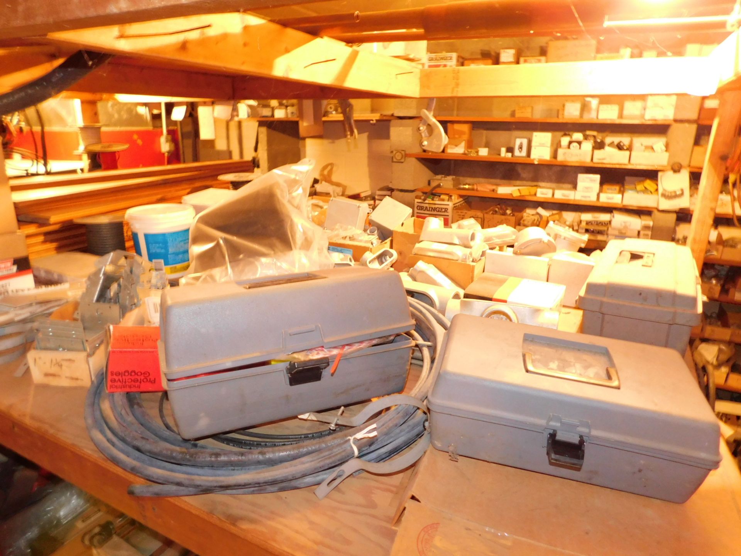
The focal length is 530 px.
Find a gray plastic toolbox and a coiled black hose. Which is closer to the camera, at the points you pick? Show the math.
Gray plastic toolbox: at (573, 407), depth ~ 63.7 cm
Coiled black hose: at (257, 449), depth ~ 72.0 cm
Depths: 63.7 < 72.0
Answer: gray plastic toolbox
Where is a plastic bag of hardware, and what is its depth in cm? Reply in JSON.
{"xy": [259, 231], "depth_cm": 118.8}
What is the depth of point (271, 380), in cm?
72.1
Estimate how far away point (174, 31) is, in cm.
77.2
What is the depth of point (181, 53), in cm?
78.5
